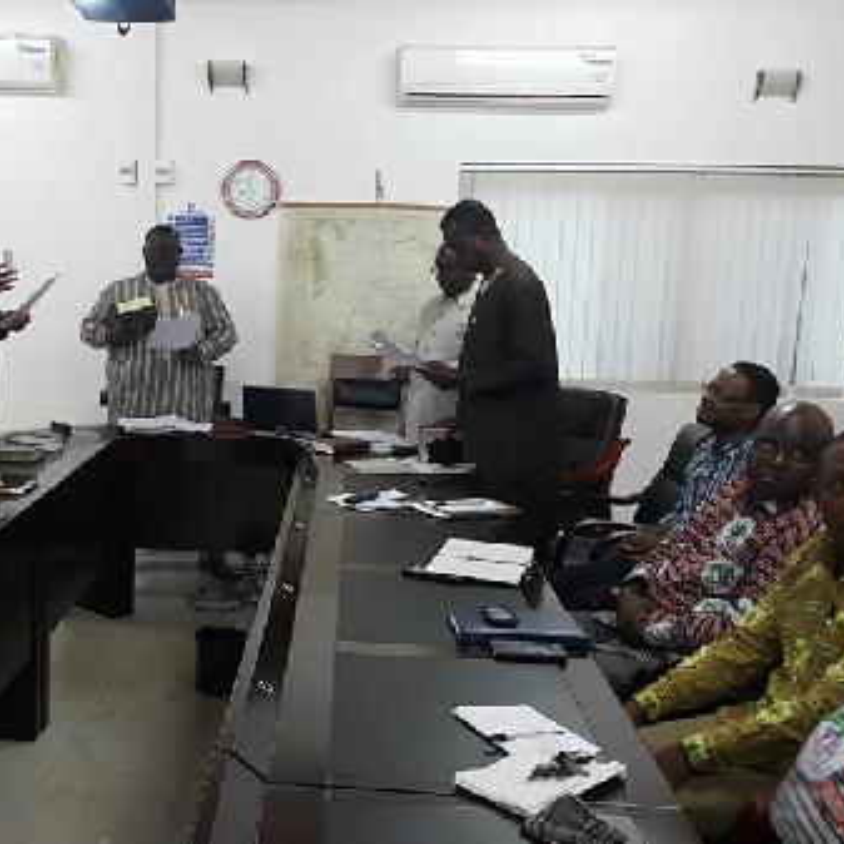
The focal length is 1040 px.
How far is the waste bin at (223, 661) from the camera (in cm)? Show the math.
Edges: (220, 625), (220, 697)
Actual span ≈ 23.7 cm
Span in pixels = 697 - 625 = 72 px
Distance = focal length · actual span / span in pixels = 1040 · 23.7 / 72 = 342.3 cm
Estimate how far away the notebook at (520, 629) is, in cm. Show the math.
Edges: (450, 627), (587, 632)
Actual span ≈ 24.3 cm
Span in pixels = √((587 - 450)² + (632 - 627)²) = 137 px
Distance = focal length · actual span / span in pixels = 1040 · 24.3 / 137 = 184.5 cm
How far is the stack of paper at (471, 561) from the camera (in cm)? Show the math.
Edges: (434, 555), (531, 566)
Actual span ≈ 21.7 cm
Span in pixels = √((531 - 434)² + (566 - 555)²) = 98 px
Distance = focal length · actual span / span in pixels = 1040 · 21.7 / 98 = 230.3 cm
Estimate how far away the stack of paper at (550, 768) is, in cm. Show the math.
Edges: (454, 708), (609, 782)
Actual span ≈ 22.4 cm
Span in pixels = √((609 - 454)² + (782 - 708)²) = 172 px
Distance = focal length · actual span / span in pixels = 1040 · 22.4 / 172 = 135.4 cm
